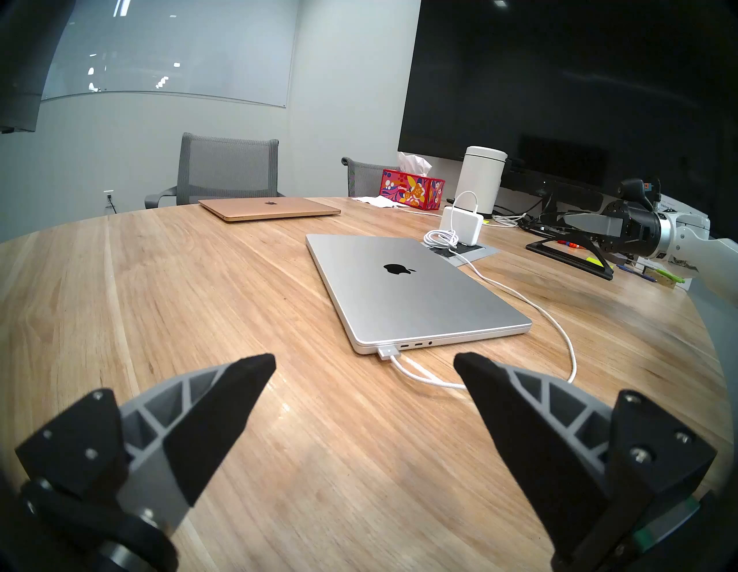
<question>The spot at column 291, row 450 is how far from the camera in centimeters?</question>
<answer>Around 16.0 cm.</answer>
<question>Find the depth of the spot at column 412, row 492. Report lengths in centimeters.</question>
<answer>Around 14.7 cm.</answer>
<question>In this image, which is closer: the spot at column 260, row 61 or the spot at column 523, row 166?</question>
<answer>The spot at column 523, row 166.</answer>
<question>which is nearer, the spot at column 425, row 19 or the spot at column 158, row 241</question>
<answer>The spot at column 158, row 241.</answer>
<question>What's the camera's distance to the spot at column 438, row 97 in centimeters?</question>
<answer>Around 125.3 cm.</answer>
